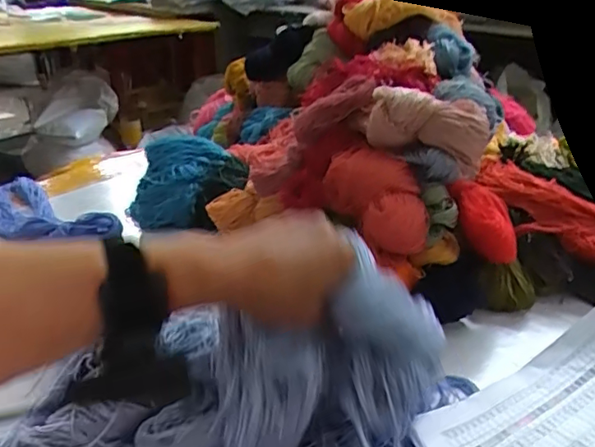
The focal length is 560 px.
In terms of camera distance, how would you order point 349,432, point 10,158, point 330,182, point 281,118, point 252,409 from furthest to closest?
point 10,158
point 281,118
point 330,182
point 349,432
point 252,409

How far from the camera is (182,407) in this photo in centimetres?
42.8

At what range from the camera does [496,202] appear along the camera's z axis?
61.0 cm

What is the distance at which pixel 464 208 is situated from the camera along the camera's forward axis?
0.580 m

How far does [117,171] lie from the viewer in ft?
3.214

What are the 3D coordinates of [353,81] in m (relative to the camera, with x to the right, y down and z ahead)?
(0.065, -0.163, 0.649)

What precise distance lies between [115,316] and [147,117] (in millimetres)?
2584

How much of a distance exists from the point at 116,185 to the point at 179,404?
608 mm

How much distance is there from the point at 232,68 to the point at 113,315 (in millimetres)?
812

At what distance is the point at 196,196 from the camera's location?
78.2 centimetres

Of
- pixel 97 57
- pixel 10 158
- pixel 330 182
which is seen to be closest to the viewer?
pixel 330 182

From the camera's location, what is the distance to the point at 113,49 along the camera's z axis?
220.9 centimetres

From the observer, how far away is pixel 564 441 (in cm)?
45.3

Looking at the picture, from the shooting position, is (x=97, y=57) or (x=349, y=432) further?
(x=97, y=57)

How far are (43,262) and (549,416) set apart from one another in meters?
0.420

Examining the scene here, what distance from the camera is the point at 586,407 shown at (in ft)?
1.619

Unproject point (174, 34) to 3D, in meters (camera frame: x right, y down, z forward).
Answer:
(-0.532, -0.816, 2.441)

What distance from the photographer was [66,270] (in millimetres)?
294

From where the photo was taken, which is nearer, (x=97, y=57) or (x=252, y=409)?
(x=252, y=409)

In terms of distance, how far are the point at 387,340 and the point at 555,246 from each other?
0.355 metres

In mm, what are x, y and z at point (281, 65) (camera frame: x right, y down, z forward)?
(-29, -287, 1024)

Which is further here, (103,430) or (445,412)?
(445,412)

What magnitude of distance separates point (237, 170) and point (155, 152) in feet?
0.376
